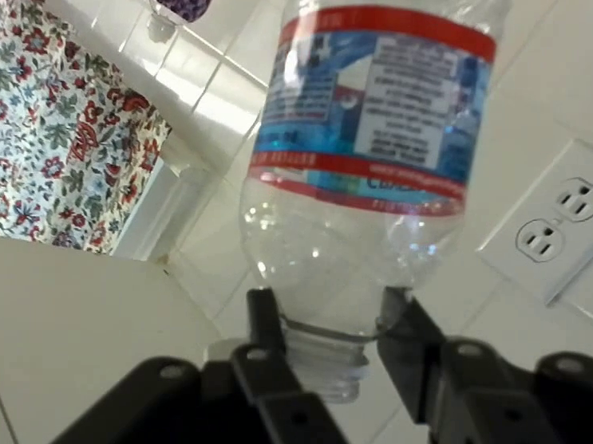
Input: Which of point (x=398, y=379) and point (x=7, y=225) is at the front, depth-wise?
Output: point (x=398, y=379)
Input: Determine the additional camera distance of point (x=507, y=177) over point (x=309, y=291). Use cm.
Output: 34
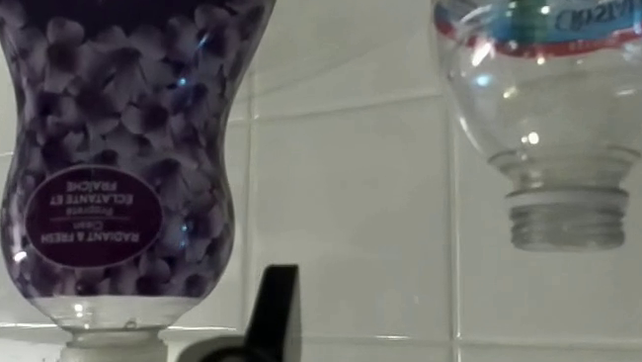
Input: Which of point (x=465, y=308) and point (x=248, y=337) is at the front, depth-wise?
Output: point (x=248, y=337)
Input: Determine the additional camera distance of point (x=300, y=27) over point (x=92, y=19). Use cm.
Output: 16
